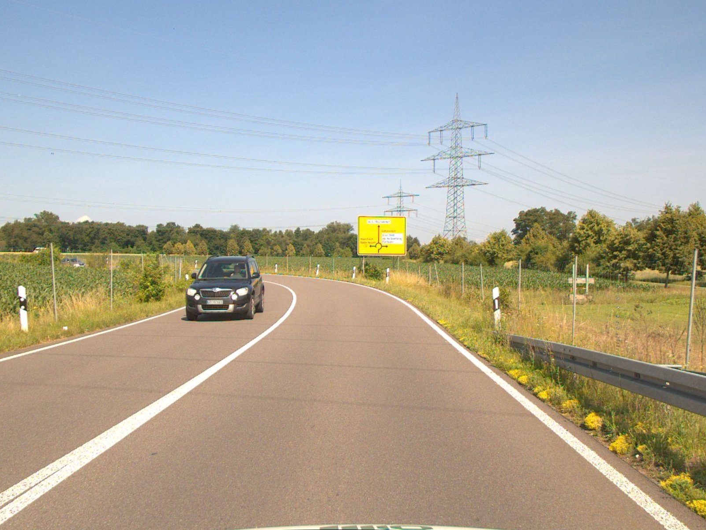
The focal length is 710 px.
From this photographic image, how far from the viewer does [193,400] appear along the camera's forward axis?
306 inches

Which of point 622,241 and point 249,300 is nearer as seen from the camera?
point 249,300

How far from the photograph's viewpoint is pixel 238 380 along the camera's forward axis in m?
8.99

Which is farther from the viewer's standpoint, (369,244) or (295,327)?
(369,244)

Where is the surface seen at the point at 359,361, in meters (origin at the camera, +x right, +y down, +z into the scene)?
(0.11, 1.42, 11.03)

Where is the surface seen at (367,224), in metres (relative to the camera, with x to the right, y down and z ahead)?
(0.99, -2.73, 49.68)

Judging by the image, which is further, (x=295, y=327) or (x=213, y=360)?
(x=295, y=327)

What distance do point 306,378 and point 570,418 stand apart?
3.47 metres

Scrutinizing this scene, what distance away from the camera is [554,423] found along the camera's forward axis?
269 inches

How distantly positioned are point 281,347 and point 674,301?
35338 millimetres

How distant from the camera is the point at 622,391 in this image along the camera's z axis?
7.47 meters

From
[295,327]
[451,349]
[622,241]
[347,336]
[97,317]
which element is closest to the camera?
[451,349]

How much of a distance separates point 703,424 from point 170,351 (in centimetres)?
846

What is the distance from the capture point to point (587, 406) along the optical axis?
7611 mm

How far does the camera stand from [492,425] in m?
6.71

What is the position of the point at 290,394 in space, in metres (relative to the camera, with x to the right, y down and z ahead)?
(-0.72, 1.41, 8.14)

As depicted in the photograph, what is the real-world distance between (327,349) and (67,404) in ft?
17.7

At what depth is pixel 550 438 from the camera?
6380 millimetres

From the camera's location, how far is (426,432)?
6.41 metres

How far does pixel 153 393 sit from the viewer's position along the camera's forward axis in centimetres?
819

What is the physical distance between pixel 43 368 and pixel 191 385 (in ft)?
9.66

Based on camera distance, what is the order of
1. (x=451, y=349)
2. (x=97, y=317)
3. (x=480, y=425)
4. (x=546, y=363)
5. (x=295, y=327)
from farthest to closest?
(x=97, y=317)
(x=295, y=327)
(x=451, y=349)
(x=546, y=363)
(x=480, y=425)

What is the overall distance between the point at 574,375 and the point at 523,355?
6.86 feet
